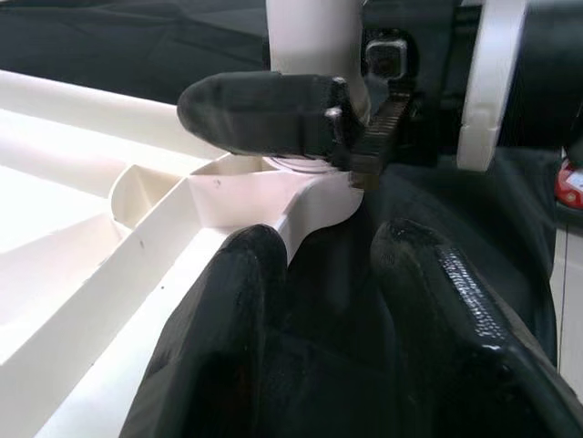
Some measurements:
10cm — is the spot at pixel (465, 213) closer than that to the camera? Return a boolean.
False
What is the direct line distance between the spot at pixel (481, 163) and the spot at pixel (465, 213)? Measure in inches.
Estimated: 4.0in.
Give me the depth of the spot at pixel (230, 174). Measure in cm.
16.7cm, roughly.
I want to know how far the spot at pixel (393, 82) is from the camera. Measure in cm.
It's about 11.0cm away.
